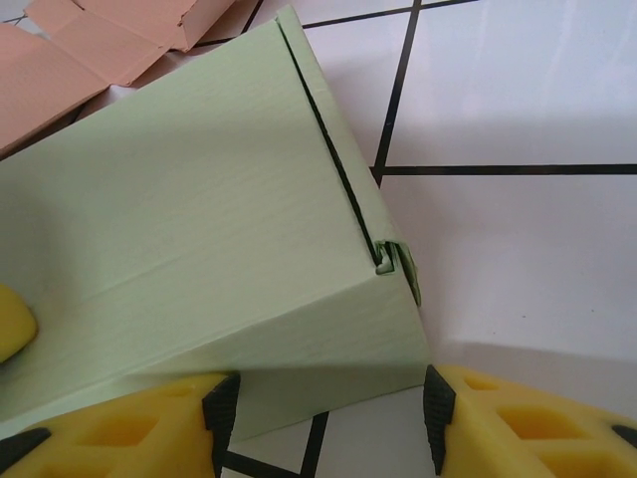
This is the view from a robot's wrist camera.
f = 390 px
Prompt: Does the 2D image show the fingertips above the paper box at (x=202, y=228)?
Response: no

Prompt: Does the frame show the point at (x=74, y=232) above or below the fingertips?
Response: above

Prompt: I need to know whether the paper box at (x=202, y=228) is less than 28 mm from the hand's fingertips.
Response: no

